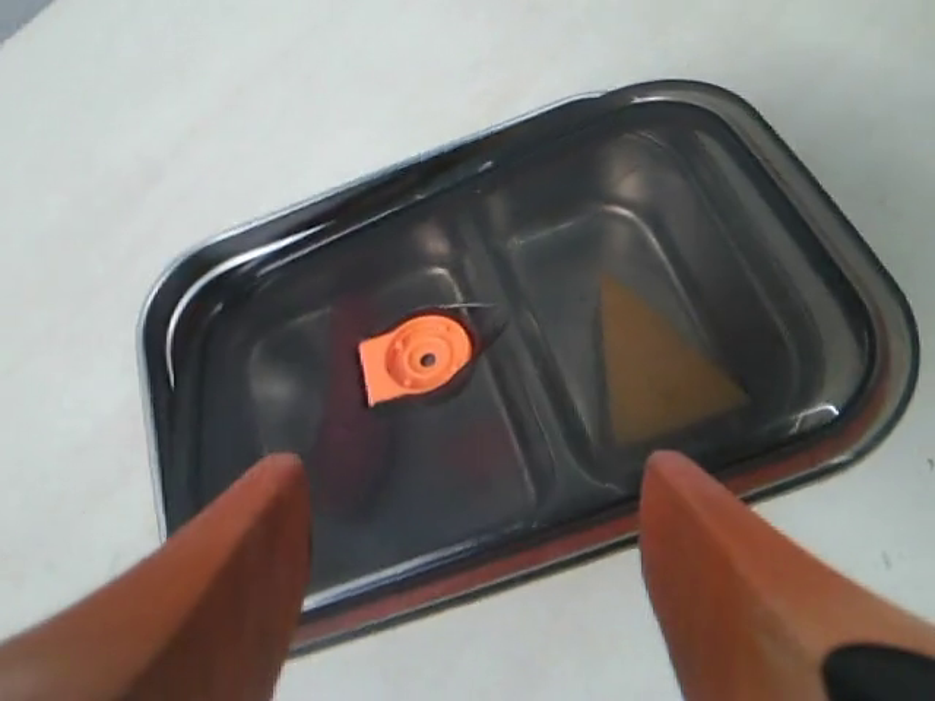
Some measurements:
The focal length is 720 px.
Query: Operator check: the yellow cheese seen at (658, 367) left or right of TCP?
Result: Right!
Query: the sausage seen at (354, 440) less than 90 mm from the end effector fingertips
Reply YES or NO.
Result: NO
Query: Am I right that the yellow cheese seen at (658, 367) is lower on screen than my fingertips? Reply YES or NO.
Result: NO.
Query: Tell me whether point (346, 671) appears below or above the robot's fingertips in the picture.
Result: Point (346, 671) appears below the robot's fingertips in the picture.
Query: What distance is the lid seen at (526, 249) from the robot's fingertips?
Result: 20.9 cm away.
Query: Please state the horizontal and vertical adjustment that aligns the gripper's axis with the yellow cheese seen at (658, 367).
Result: It's 7.5 cm right and 4.7 cm down in the gripper's frame.
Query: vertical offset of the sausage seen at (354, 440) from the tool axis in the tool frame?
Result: The TCP, moving up or down in gripper coordinates to center on the sausage seen at (354, 440), needs to go 7.9 cm down.
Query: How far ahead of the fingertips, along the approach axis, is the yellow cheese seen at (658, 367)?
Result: Around 16.0 cm forward.
